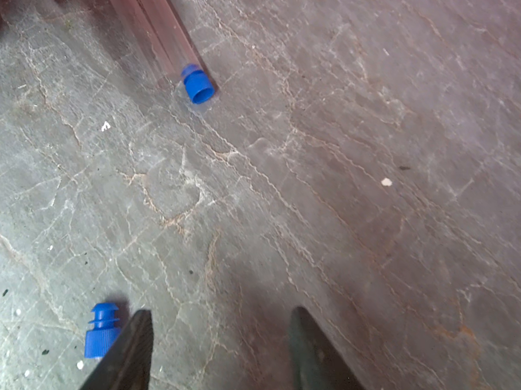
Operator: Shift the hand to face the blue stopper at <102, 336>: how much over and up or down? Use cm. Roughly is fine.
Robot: left 5 centimetres, then down 4 centimetres
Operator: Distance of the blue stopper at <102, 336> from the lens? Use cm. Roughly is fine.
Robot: 13 centimetres
